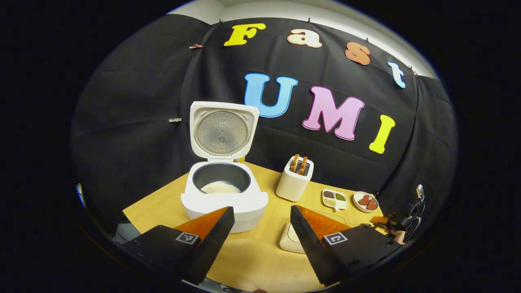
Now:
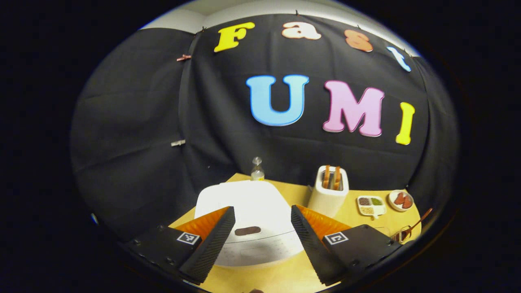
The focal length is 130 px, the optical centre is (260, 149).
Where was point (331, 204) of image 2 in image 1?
[295, 186]
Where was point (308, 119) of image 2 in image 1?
[290, 116]
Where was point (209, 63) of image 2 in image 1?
[216, 54]
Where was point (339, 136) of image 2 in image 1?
[315, 134]
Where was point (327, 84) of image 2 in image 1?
[313, 88]
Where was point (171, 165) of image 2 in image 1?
[164, 140]
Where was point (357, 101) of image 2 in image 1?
[337, 107]
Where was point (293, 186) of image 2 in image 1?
[267, 171]
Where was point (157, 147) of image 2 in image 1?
[156, 122]
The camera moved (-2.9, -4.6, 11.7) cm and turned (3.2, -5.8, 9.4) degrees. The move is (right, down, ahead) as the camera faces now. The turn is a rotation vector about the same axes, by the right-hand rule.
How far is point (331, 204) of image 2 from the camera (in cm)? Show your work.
Match in image 1: (295, 186)
Lens distortion: too large to triangulate
Depth by eye ≈ 36.8 cm
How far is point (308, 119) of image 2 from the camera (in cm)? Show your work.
Match in image 1: (290, 116)
Lens distortion: too large to triangulate
Depth by eye ≈ 60.1 cm
